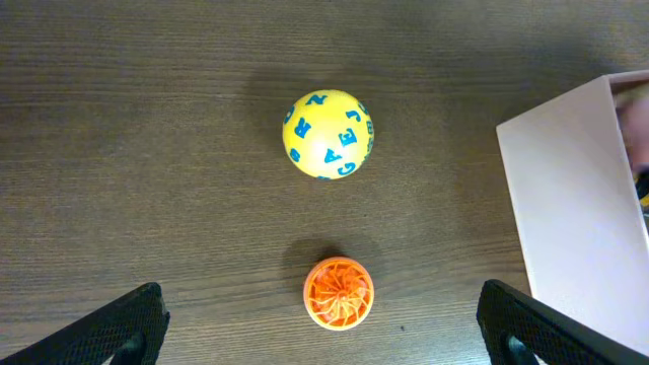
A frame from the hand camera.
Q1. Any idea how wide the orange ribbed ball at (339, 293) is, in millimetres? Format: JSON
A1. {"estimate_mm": 51}

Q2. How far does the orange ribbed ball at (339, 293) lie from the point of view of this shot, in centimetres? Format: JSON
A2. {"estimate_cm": 23.5}

